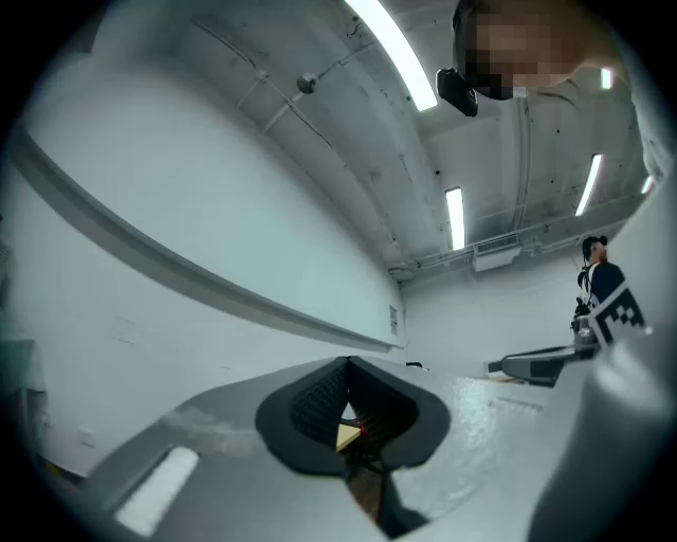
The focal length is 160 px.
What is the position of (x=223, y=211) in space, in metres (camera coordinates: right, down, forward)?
(-0.784, -0.416, 0.886)

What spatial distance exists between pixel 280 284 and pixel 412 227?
95.78 inches

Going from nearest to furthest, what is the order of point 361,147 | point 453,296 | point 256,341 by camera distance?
point 256,341 < point 361,147 < point 453,296

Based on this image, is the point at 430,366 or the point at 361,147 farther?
the point at 430,366

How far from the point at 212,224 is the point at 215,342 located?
722mm

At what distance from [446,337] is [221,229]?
3.86 meters

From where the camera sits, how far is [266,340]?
1071 mm

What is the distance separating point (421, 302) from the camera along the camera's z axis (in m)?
3.45

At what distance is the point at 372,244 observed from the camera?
2.79 m

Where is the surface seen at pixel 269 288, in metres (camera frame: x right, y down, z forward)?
(-0.499, 0.103, 1.047)

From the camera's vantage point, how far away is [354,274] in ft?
6.93

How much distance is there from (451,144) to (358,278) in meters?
2.23

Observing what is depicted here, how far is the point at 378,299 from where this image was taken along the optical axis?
2.53 m

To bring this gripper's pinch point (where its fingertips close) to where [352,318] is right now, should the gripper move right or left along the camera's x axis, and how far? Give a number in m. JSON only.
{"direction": "right", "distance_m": 0.120}

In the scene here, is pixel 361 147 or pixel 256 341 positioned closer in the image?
pixel 256 341

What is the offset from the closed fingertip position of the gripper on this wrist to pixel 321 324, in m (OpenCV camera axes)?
(-0.217, 0.467, 1.473)

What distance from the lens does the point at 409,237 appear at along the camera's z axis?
2.85 meters

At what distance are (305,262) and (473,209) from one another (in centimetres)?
294.1

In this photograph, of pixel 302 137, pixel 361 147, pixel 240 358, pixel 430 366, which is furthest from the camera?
pixel 430 366

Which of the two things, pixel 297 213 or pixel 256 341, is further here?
pixel 297 213

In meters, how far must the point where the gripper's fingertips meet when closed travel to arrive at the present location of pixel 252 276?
1.04

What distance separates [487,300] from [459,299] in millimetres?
596

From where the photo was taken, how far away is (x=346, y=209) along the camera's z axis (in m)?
2.23

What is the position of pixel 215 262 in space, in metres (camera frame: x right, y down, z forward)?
(-0.731, -0.067, 0.786)

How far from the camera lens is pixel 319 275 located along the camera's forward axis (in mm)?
1535

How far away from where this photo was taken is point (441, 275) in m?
3.43

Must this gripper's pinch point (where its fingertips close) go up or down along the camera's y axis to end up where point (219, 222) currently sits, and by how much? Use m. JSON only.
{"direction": "up", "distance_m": 0.377}
